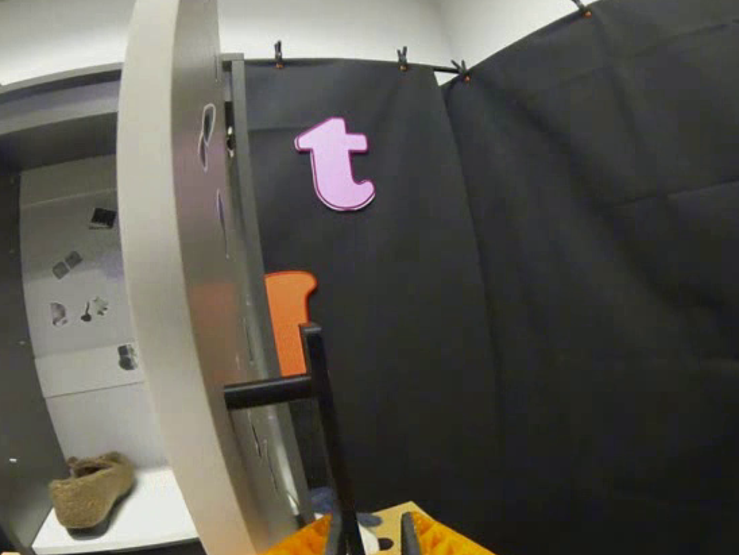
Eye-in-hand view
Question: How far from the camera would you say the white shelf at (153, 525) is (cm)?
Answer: 40.3 cm

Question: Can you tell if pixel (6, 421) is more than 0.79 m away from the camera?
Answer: nope

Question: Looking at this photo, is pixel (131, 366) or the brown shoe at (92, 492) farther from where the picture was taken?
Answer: pixel (131, 366)

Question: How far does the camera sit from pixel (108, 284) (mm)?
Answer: 647 mm

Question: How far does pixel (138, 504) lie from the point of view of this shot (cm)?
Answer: 46.0 cm

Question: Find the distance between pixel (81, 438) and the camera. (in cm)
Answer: 57.6 cm

